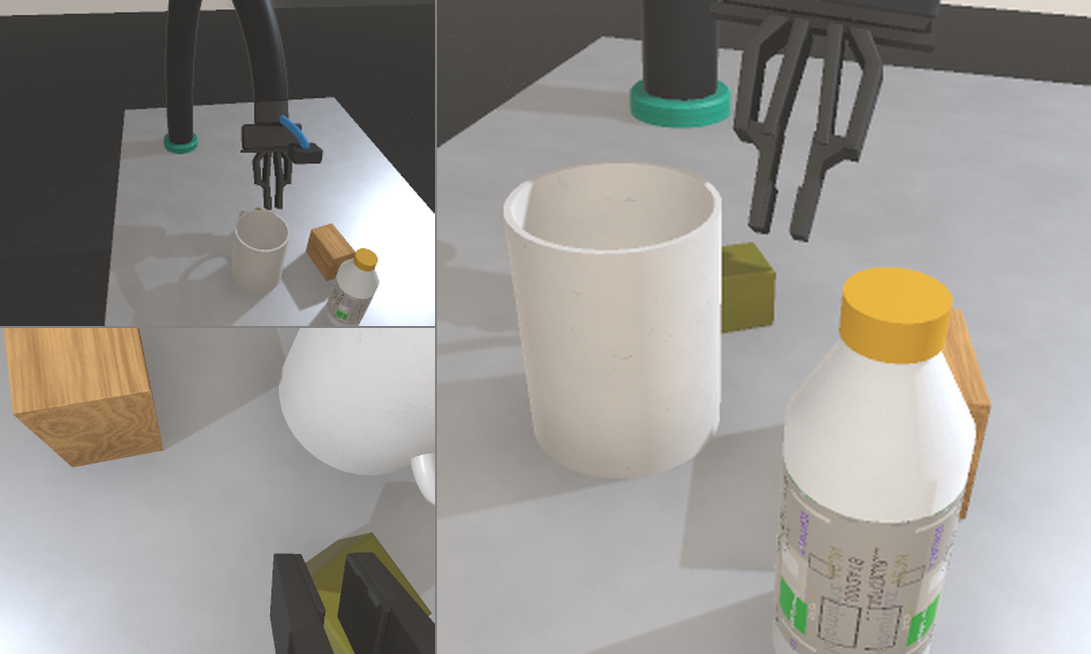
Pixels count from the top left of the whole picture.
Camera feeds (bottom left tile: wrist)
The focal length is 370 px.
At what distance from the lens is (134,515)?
17.2 cm

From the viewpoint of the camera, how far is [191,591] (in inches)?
6.57

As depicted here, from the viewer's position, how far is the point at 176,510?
0.174 metres

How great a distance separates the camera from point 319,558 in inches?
6.31

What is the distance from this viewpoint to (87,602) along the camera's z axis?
0.533ft

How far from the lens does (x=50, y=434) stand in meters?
0.135

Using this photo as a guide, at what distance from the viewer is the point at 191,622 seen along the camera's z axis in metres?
0.164

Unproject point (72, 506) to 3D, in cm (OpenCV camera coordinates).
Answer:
(-6.8, 0.7, 17.1)

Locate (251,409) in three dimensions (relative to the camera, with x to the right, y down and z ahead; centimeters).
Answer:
(1.7, -4.2, 18.8)

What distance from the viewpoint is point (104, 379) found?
0.119m

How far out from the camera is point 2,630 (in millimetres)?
157
